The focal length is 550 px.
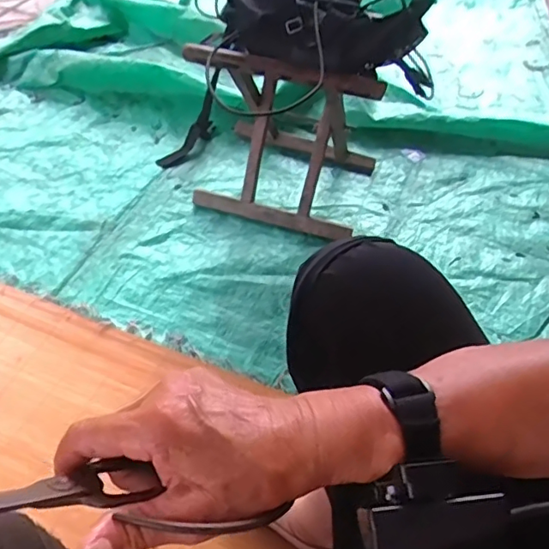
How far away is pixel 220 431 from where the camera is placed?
26.0cm

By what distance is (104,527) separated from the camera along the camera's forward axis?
0.783ft

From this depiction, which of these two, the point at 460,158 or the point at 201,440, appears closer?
the point at 201,440

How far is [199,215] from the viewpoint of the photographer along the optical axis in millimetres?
1041

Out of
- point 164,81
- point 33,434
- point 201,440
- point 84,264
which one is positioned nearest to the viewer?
point 201,440

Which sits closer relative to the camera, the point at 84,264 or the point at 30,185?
the point at 84,264

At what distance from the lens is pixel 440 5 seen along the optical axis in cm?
169.9

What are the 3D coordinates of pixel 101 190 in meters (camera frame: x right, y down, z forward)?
(-0.333, -0.161, 1.063)

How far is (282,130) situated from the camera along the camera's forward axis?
122.6 cm

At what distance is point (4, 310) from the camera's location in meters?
0.861

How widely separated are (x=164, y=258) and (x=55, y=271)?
0.591ft

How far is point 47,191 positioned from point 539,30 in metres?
1.451

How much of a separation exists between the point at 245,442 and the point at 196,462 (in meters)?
0.025

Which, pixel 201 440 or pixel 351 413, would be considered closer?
pixel 201 440

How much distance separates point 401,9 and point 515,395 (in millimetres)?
652

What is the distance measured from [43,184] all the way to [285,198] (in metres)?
0.465

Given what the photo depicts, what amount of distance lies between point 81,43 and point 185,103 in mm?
364

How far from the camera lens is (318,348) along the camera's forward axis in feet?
1.325

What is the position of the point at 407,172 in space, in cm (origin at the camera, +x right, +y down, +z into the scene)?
(27.6, -21.1, 114.3)

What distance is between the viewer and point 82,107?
1235mm

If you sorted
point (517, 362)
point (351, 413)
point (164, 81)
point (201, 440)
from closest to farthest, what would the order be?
point (201, 440)
point (351, 413)
point (517, 362)
point (164, 81)

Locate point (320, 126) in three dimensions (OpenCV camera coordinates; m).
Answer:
(0.081, -0.262, 0.979)

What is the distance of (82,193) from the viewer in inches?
41.43
